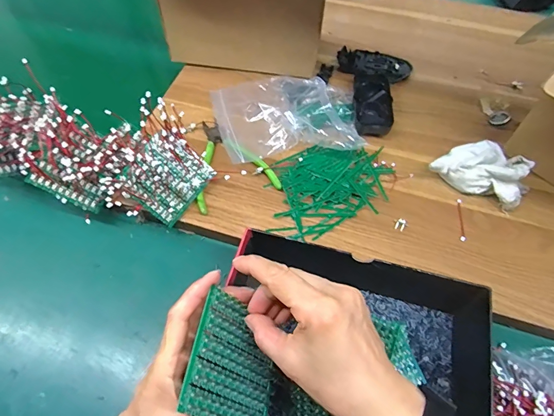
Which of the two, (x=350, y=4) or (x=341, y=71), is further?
(x=350, y=4)

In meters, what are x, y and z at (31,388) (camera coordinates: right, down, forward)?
(-0.247, 0.183, 0.381)

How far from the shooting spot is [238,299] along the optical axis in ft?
0.99

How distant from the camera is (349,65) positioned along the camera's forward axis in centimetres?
60.3

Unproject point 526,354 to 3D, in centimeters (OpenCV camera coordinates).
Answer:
(26.2, 15.4, 39.6)

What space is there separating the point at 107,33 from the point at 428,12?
67.9 cm

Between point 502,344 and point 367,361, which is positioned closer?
point 367,361

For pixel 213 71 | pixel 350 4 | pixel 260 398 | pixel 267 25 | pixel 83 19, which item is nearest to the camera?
pixel 260 398

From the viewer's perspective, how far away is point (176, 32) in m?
0.55

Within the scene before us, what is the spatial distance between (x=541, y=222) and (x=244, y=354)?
394mm

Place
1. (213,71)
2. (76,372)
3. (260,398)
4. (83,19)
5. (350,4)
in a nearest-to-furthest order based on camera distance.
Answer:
(260,398)
(76,372)
(213,71)
(350,4)
(83,19)

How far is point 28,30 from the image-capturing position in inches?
36.97

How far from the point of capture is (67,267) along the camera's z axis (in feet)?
1.48

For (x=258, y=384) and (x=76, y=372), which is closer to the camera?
(x=258, y=384)

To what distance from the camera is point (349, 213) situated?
0.46 meters

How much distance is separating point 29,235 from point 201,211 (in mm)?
222

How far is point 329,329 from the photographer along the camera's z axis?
0.23 m

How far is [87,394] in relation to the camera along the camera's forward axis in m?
0.38

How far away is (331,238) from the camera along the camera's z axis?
446 mm

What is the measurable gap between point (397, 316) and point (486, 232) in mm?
151

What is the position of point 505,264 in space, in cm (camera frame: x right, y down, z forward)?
(26.1, 6.4, 43.1)

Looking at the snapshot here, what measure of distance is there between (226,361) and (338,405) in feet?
0.29

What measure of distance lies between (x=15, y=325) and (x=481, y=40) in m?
0.80
